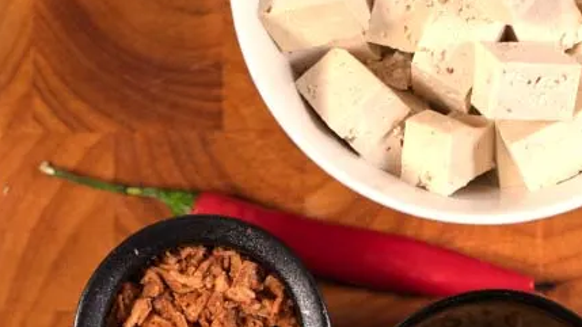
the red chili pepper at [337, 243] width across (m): 0.015
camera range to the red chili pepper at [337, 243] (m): 0.548
